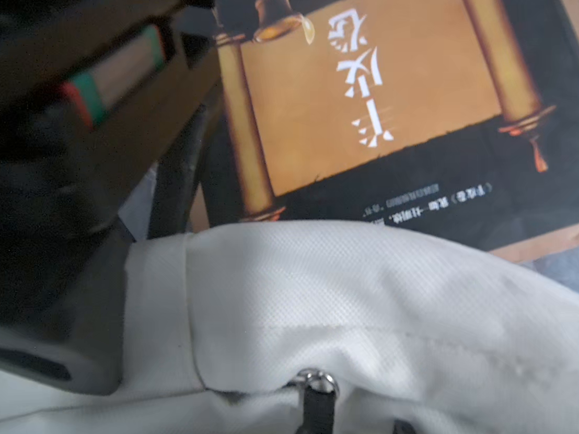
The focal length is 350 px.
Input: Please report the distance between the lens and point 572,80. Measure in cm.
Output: Looks like 9.7 cm.
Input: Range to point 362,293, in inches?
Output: The camera is 3.5 in from point 362,293.
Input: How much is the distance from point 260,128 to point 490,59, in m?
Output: About 0.082 m apart.
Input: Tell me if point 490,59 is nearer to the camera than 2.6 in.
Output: nope
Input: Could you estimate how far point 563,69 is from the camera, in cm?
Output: 9.9 cm, roughly.
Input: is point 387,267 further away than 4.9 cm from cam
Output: yep
